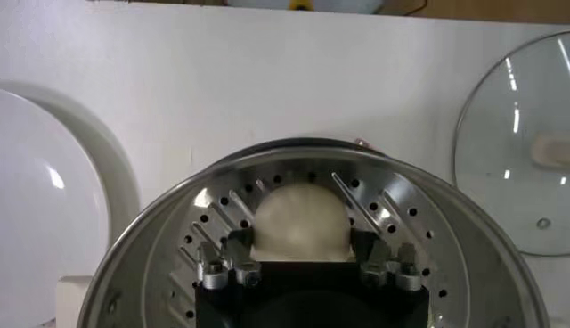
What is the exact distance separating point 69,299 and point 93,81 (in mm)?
275

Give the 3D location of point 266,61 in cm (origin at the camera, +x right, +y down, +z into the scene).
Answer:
(-2.7, -13.0, 36.4)

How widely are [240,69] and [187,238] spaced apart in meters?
0.219

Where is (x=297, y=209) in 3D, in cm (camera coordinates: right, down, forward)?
(0.7, 3.3, 22.0)

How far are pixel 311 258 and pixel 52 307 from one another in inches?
16.46

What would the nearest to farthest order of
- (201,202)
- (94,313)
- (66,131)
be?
(94,313)
(201,202)
(66,131)

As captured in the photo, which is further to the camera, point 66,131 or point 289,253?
point 66,131

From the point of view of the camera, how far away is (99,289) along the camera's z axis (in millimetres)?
174

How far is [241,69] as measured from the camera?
0.365 m

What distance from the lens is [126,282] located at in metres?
0.201

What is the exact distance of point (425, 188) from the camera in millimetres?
226

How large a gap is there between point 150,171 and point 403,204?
31.3 centimetres

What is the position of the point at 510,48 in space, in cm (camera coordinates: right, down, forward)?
(27.9, -14.6, 36.3)

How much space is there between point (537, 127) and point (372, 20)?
0.823ft

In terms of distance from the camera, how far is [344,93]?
37.0cm

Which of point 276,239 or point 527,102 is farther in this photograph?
point 527,102

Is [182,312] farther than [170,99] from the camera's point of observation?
No

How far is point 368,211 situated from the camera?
24.3 centimetres

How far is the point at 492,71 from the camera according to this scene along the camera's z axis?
1.192ft

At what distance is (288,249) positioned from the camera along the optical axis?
21.3cm

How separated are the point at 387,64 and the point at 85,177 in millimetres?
415

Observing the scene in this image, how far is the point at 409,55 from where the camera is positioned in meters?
0.364

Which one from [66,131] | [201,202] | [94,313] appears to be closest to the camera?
[94,313]
